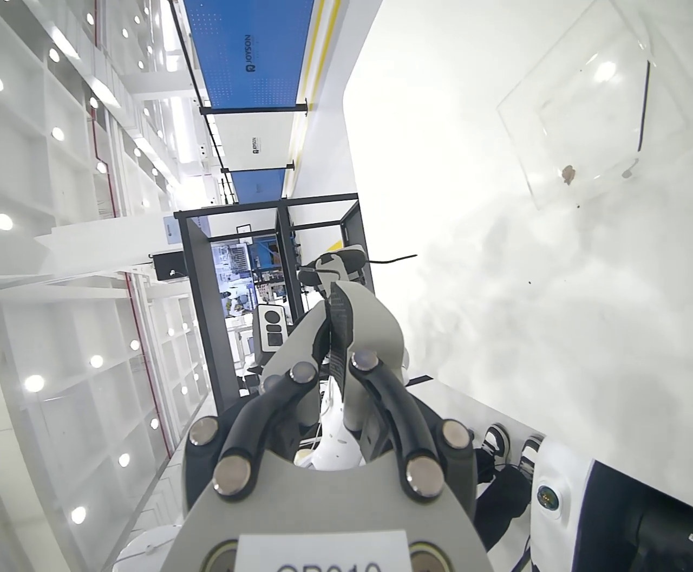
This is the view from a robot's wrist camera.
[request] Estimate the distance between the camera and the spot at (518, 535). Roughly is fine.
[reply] About 0.7 m from the camera.
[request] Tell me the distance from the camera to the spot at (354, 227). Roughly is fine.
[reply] Around 1.2 m.
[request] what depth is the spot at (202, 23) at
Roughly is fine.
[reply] It's roughly 1.7 m from the lens.
